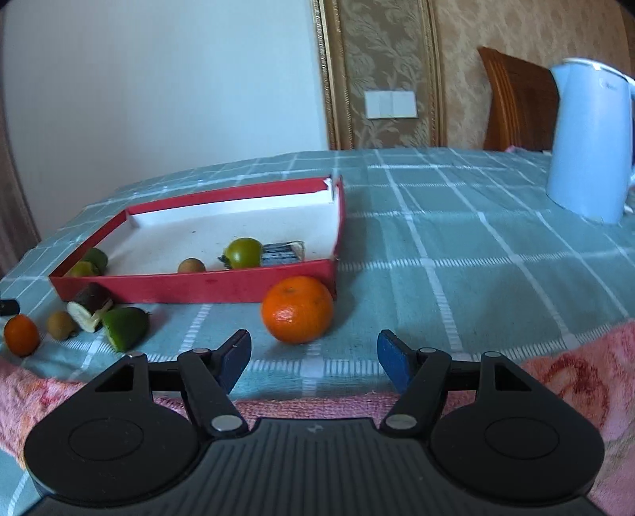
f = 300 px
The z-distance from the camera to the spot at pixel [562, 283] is nineteen centimetres.
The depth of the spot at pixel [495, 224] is twenty-nine centimetres.
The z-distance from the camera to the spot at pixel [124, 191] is sixty-six centimetres.
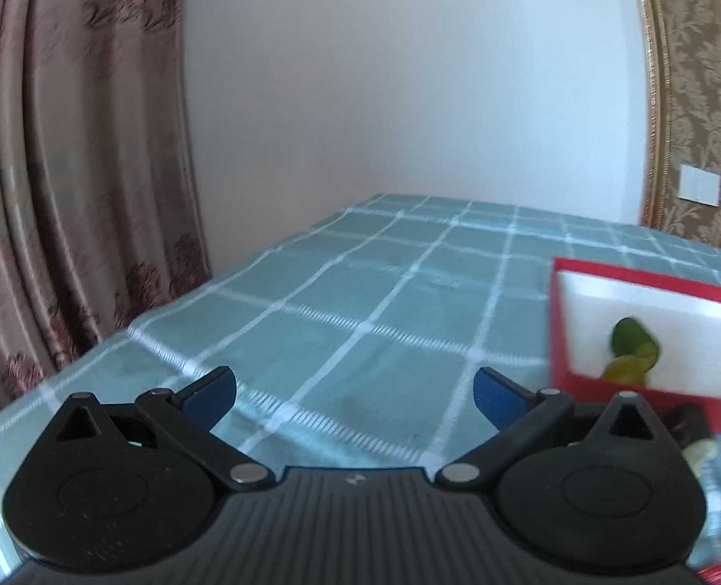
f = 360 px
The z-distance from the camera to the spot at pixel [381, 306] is thirty-two centimetres.
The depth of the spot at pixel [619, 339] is twenty centimetres.
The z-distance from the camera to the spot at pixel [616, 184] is seventy-four centimetres.
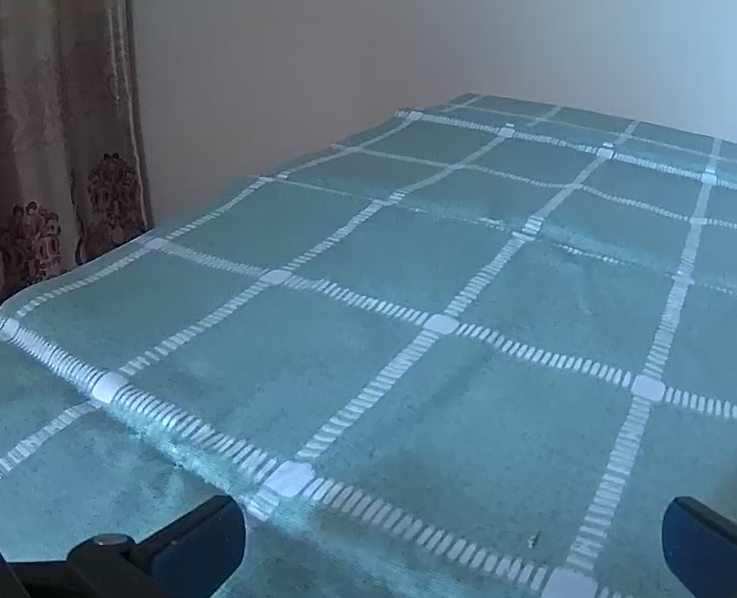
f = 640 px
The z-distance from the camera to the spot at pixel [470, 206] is thirty-eight centimetres.
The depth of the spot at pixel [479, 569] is sixteen centimetres.
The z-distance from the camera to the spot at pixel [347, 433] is twenty-one centimetres.
